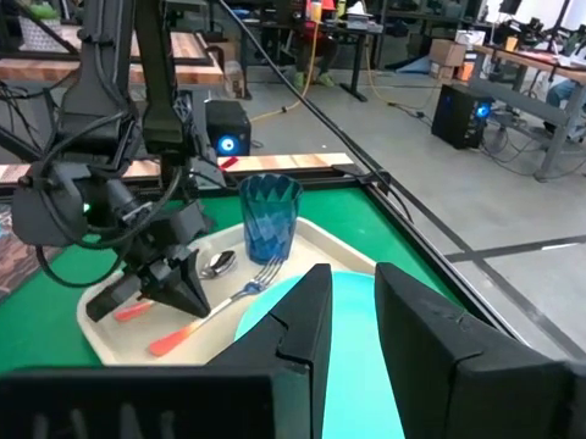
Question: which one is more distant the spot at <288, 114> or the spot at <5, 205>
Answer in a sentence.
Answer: From the camera's viewpoint, the farther of the spot at <288, 114> and the spot at <5, 205> is the spot at <288, 114>.

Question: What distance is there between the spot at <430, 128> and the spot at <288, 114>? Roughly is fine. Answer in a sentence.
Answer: The real-world distance between the spot at <430, 128> and the spot at <288, 114> is approximately 5 feet.

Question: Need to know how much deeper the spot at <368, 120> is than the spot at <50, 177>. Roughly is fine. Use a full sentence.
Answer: The distance from the camera to the spot at <368, 120> minus the distance to the spot at <50, 177> comes out to 12 feet.

